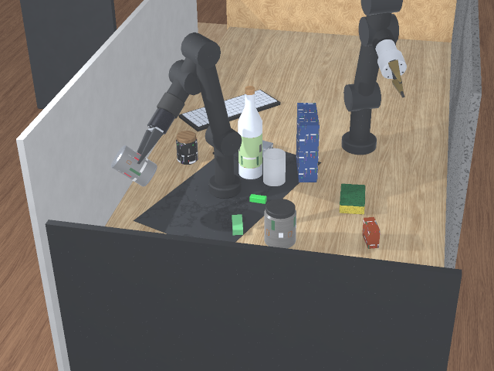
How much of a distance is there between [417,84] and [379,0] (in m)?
0.877

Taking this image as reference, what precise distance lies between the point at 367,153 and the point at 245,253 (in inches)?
36.60

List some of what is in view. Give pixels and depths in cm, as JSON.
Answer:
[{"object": "box", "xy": [370, 233], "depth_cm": 230.4}]

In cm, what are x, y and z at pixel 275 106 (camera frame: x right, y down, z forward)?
(10.4, -29.1, 307.1)

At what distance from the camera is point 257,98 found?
309.4 centimetres

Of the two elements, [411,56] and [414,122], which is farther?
[411,56]

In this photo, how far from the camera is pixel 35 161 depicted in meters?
2.297

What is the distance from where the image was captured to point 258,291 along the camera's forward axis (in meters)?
2.026

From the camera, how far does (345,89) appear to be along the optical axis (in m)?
2.721

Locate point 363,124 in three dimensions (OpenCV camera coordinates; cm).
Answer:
(38.3, -19.9, 273.3)

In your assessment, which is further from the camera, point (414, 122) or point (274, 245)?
point (414, 122)

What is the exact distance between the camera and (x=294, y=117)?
2998mm

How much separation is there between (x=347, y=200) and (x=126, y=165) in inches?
26.17

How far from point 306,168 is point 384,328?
73.2 centimetres

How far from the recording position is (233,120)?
2.983 m

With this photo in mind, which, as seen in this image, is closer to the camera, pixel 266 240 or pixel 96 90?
pixel 266 240

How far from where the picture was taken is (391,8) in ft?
7.945

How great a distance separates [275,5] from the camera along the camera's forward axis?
11.946 feet
